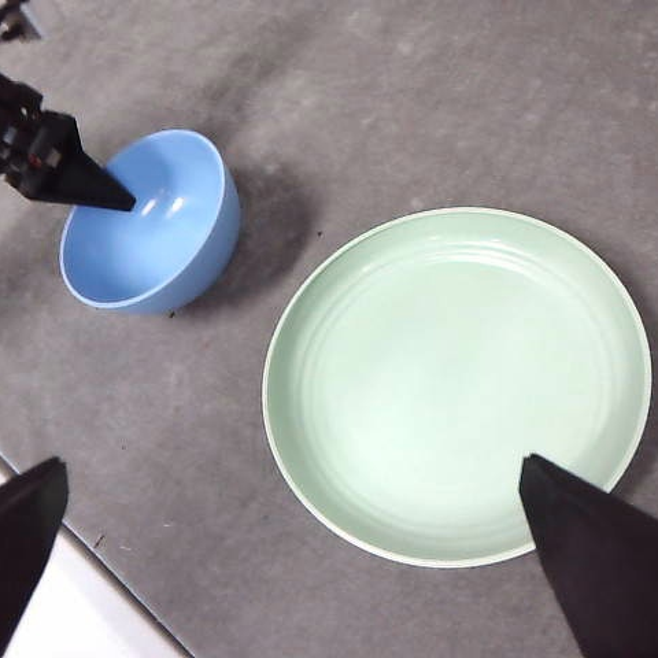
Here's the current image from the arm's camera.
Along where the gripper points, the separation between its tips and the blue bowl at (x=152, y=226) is 35 cm.
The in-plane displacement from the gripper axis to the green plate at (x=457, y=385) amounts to 9 cm right and 8 cm down.
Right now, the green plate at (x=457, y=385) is 23 cm from the gripper tips.
